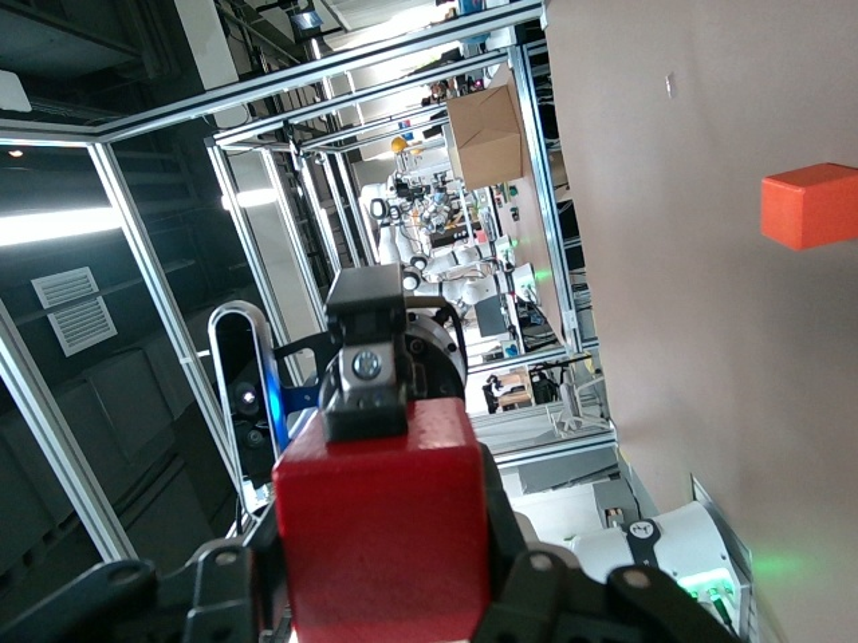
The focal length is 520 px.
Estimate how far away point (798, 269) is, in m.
0.472
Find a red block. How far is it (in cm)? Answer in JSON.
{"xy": [382, 536], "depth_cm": 11.8}
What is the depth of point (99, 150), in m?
1.292
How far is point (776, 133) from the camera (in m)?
0.457
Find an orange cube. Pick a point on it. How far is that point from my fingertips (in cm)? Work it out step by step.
Where the fingertips would meet: pixel (398, 512), depth ≈ 16.4 cm
Orange cube: pixel (809, 205), depth ≈ 37.4 cm
Ahead = object depth - fingertip depth = 37.4 - 16.4 = 21.0 cm
Right of the fingertips ≈ 28.5 cm
Down from the fingertips ≈ -14.6 cm
Distance = √(ahead² + right² + down²) = √(21.0² + 28.5² + (-14.6)²) = 38.3 cm
